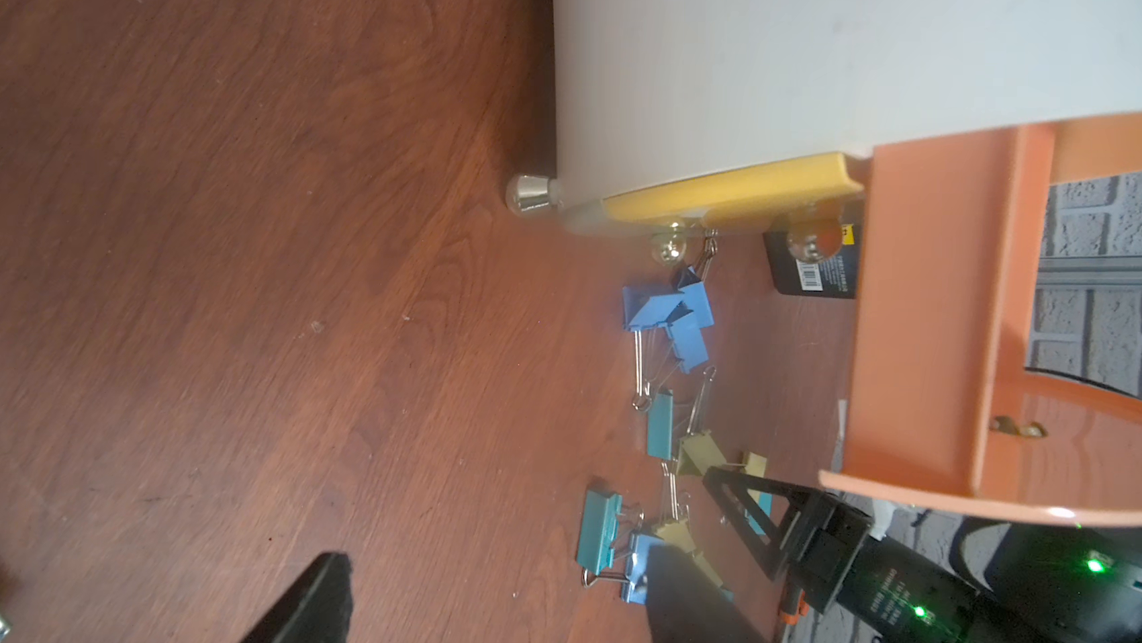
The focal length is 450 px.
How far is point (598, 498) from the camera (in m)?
0.326
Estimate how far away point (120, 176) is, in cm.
16.0
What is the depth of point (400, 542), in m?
0.239
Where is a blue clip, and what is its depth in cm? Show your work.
Pixel: (599, 529)
Edges: (592, 573), (604, 494)
Span in pixels = √((604 − 592)² + (573 − 494)²) = 80 px
Physical span ≈ 5.4 cm
Depth = focal length × physical span / span in pixels = 450 × 5.4 / 80 = 30.4 cm
